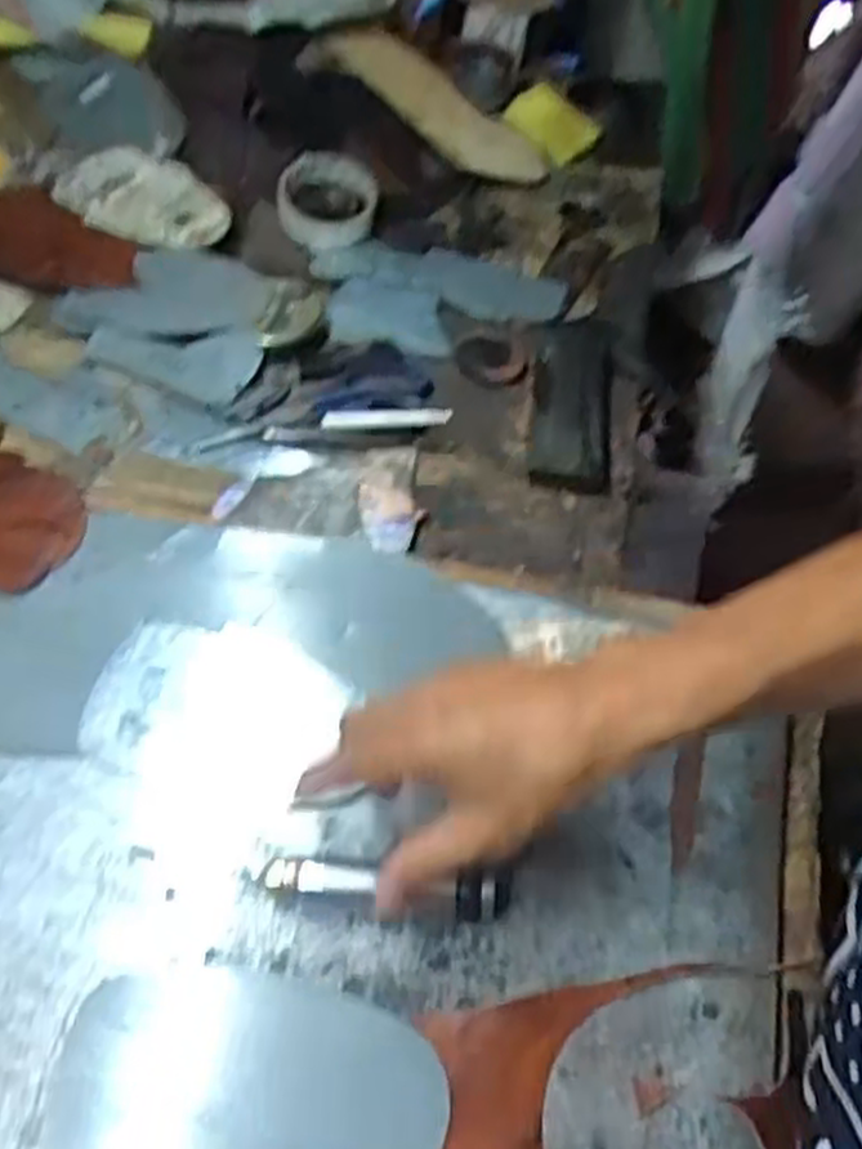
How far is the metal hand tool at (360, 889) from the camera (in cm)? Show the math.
Edges: (256, 880), (512, 896)
Actual span across the line of sight ~ 12.0 cm
Span in pixels = sqrt((512 - 256)**2 + (896 - 880)**2) = 256 px
Focal length ~ 990 px
Distance from the camera = focal length * actual span / span in pixels = 990 * 12.0 / 256 = 46.4 cm
